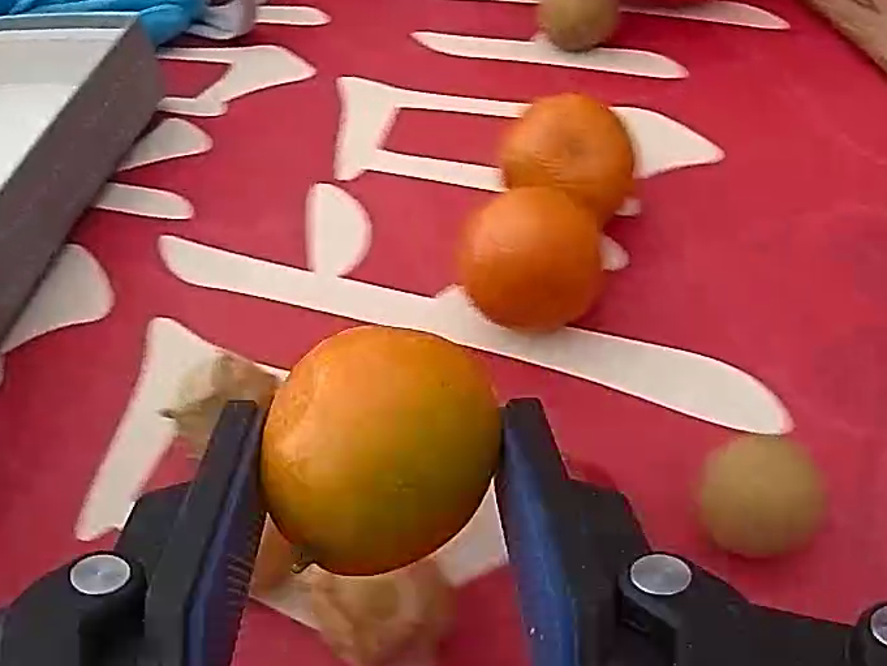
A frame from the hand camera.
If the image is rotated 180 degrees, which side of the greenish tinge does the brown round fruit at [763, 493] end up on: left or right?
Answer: Left.
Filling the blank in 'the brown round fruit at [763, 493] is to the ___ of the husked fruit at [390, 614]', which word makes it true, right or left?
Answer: Right.
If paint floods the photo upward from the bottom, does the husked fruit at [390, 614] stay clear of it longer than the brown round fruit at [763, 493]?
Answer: No.
